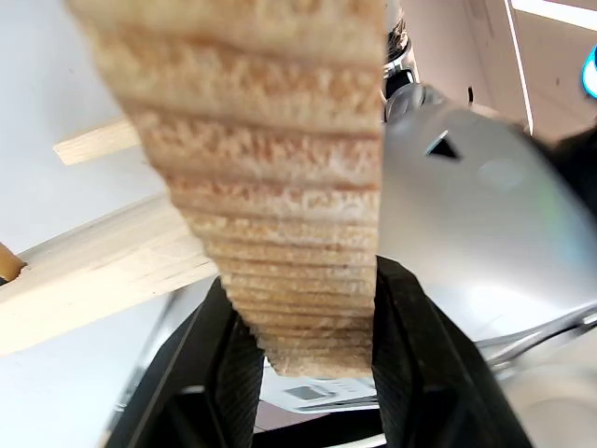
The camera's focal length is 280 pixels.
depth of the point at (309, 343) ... 7 cm.
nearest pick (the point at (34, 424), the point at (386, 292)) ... The point at (386, 292).
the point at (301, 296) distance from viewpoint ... 6 cm.
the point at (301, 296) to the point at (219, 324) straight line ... 2 cm.
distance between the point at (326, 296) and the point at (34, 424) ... 25 cm.
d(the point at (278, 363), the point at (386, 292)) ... 4 cm.
